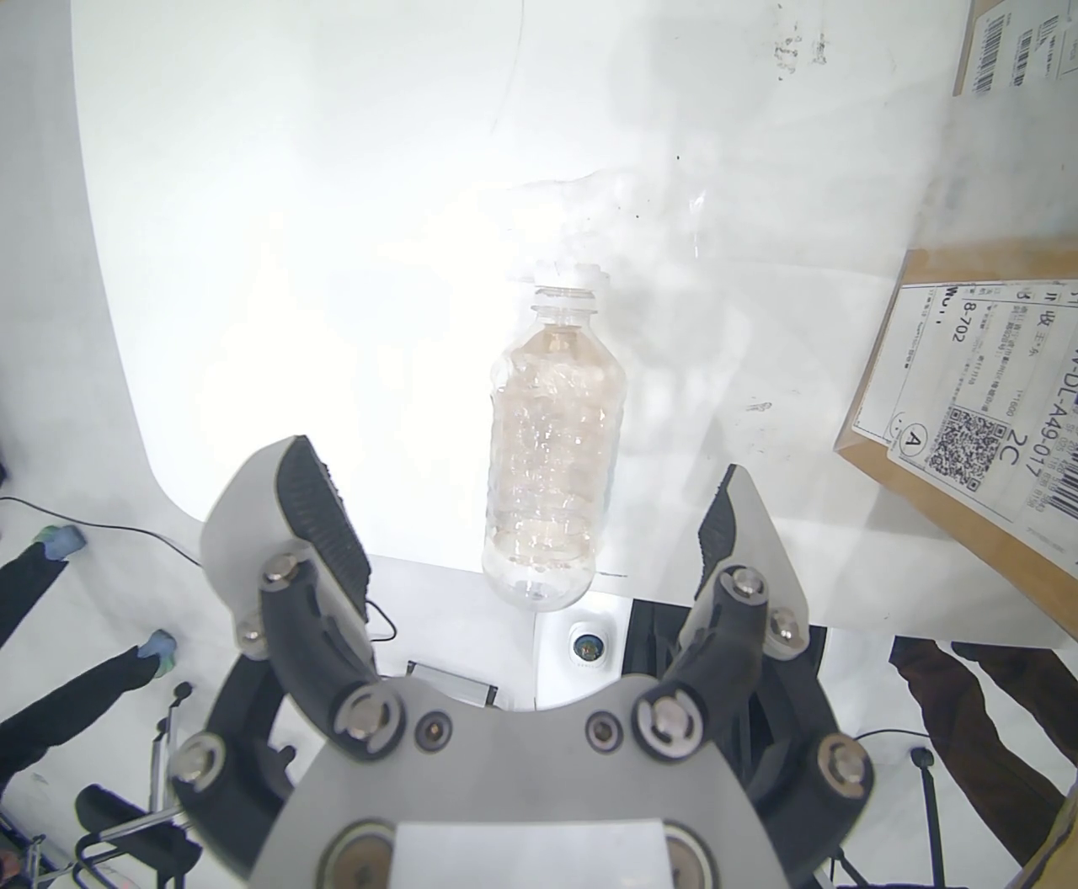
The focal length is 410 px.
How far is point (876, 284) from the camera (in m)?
0.19
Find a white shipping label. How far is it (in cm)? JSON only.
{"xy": [937, 402], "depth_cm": 16.5}
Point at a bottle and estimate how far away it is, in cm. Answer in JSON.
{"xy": [559, 387], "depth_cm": 18.1}
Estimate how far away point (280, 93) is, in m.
0.20
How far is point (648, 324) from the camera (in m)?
0.22
